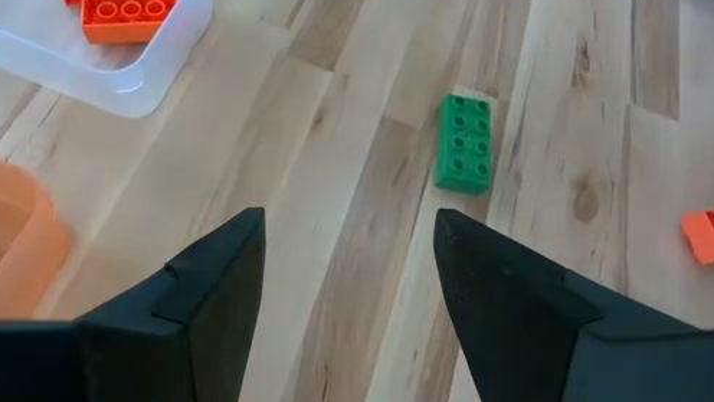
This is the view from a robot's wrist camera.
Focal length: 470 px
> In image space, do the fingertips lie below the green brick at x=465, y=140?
yes
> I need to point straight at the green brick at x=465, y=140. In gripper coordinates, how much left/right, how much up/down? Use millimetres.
right 87 millimetres, then down 42 millimetres
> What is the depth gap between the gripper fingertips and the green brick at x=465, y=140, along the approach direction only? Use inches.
7.6 inches
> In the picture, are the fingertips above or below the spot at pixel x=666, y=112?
below
